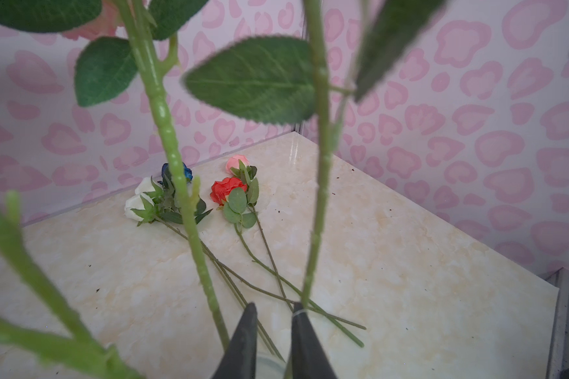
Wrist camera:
**Question:** How far does the TCP still need to travel forward to reach the level of the stem near (138, 31)? (in mm)
**Answer:** 31

**Question:** Tell me the horizontal and vertical moves to align the end effector with the stem near (138, 31). (in mm) Positive means left and down.
**Answer:** 46, -100

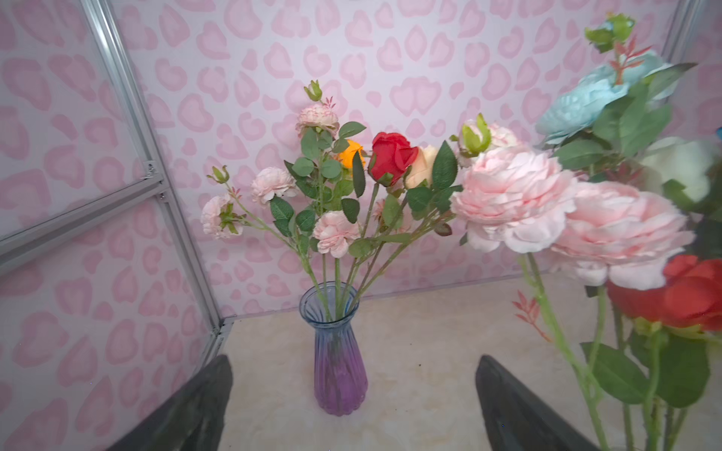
**Question:** How far does the TCP still need to travel forward to reach the level of the leaf near (349, 204)? (in mm)
**Answer:** 244

**Question:** Tell me the horizontal and vertical moves to align the end effector with the vase near (339, 371). (in mm) Positive means left and down.
**Answer:** 17, 325

